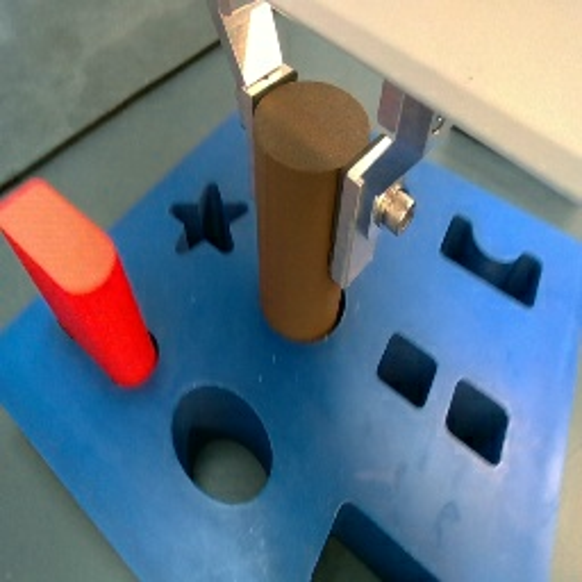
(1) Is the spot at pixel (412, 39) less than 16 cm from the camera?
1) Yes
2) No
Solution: 1
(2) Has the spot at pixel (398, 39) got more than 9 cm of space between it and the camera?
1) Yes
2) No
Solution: 2
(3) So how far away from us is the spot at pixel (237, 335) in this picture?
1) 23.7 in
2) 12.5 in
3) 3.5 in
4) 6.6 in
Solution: 4
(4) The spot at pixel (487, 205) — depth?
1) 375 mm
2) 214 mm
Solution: 2
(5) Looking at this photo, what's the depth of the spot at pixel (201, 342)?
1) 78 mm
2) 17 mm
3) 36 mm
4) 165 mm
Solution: 4
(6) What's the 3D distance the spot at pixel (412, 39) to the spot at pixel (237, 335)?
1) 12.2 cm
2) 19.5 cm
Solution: 1
